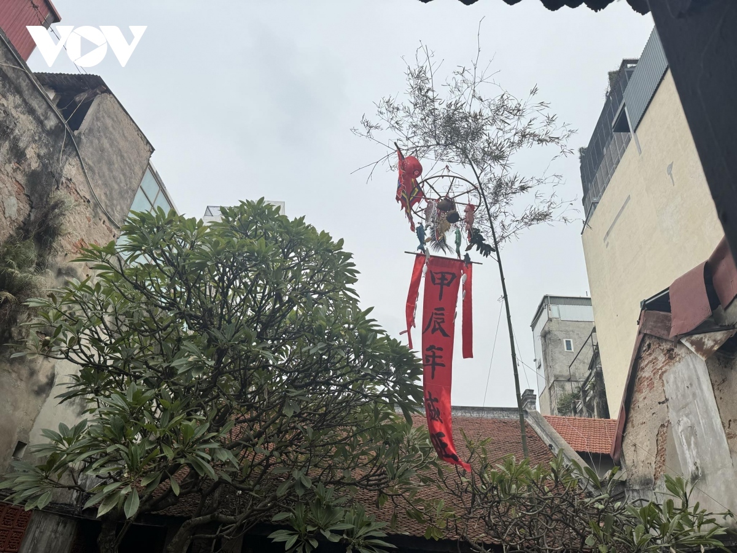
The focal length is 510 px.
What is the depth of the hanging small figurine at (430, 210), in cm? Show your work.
Opposite edges: (432, 200), (426, 224)
Physical size: about 28.3 cm
Apparent size = sqrt((432 - 426)^2 + (224 - 200)^2) = 25 px
Distance from the camera = focal length * physical size / apparent size = 510 * 28.3 / 25 = 577.3 cm
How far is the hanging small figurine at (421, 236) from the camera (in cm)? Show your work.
Opposite edges: (419, 222), (422, 253)
Physical size: about 34.9 cm
Apparent size = sqrt((422 - 419)^2 + (253 - 222)^2) = 31 px
Distance from the camera = focal length * physical size / apparent size = 510 * 34.9 / 31 = 574.2 cm
